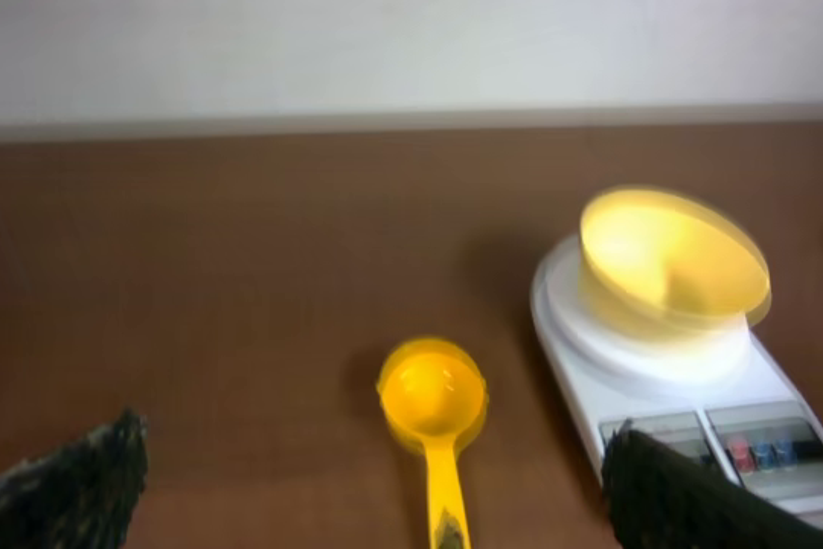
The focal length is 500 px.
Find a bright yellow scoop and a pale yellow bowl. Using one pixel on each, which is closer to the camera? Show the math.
Bright yellow scoop: at (432, 382), depth ≈ 32.9 cm
Pale yellow bowl: at (672, 258), depth ≈ 37.6 cm
Comparison: 32.9 < 37.6
Answer: bright yellow scoop
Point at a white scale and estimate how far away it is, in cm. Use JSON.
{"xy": [706, 394], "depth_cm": 32.3}
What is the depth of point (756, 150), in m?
0.576
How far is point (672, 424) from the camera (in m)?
0.309
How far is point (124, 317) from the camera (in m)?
0.376
